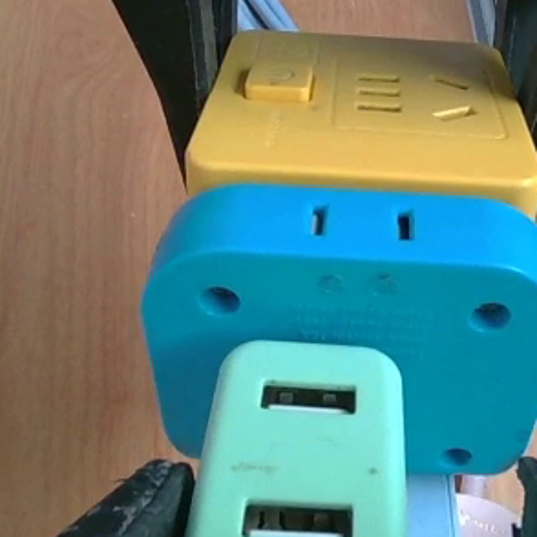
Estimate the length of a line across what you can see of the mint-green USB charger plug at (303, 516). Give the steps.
Real span: about 2.5 cm
Edge pixels: (190, 516), (406, 516)
Span in the image = 406 - 190 = 216 px
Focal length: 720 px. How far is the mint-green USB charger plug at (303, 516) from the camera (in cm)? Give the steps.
Distance = focal length * real span / span in the image = 720 * 2.5 / 216 = 8.3 cm
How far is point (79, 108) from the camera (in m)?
0.358
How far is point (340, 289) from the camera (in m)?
0.102
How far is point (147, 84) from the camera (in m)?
0.374
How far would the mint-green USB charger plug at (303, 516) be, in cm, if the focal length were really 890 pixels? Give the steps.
Distance = focal length * real span / span in the image = 890 * 2.5 / 216 = 10.3 cm
